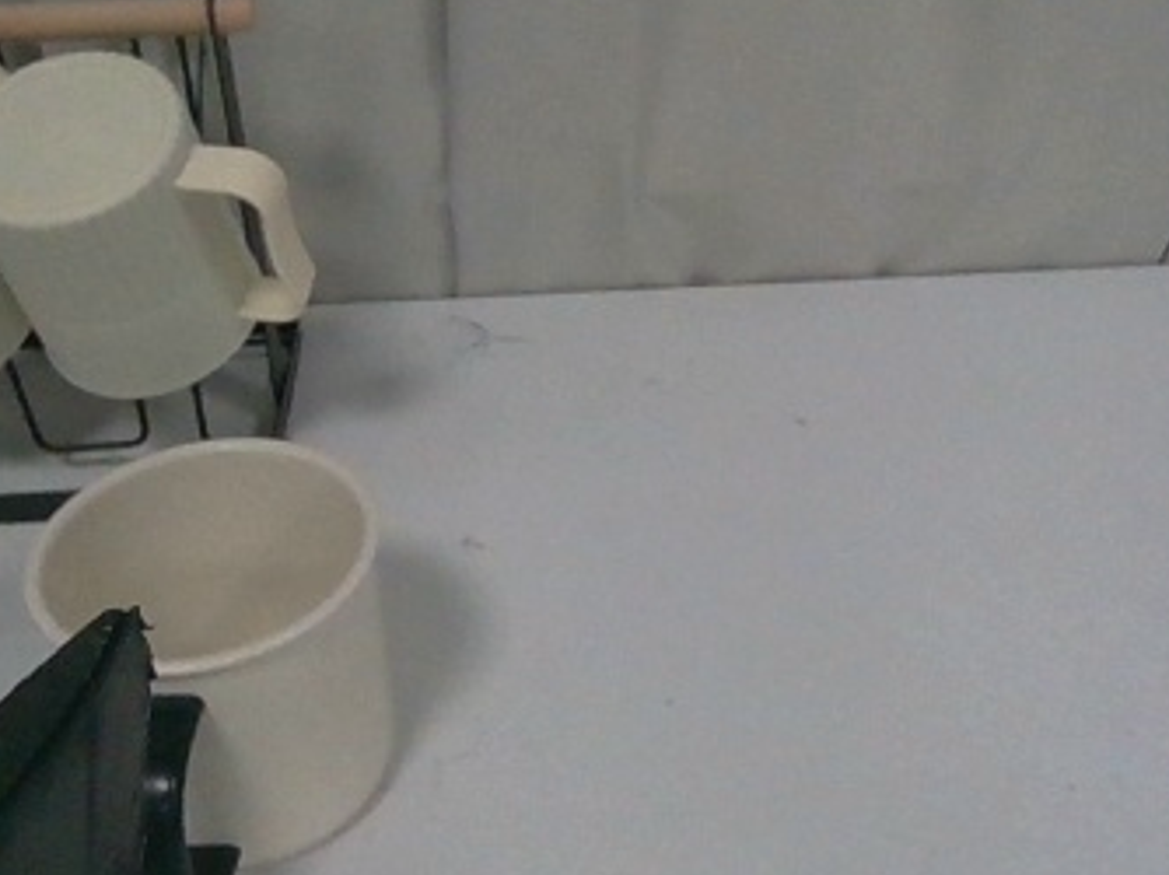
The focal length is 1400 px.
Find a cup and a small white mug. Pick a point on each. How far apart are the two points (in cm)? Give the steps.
Cup: at (236, 540), depth ≈ 43.6 cm
Small white mug: at (85, 180), depth ≈ 42.5 cm
Gap across the image ≈ 12.0 cm
Depth gap = 43.6 - 42.5 = 1.1 cm
Total distance = √(gap across the image² + depth gap²) = √(12.0² + 1.1²) = 12.1 cm
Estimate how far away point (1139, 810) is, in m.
0.399
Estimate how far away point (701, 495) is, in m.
0.528
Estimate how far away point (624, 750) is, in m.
0.424
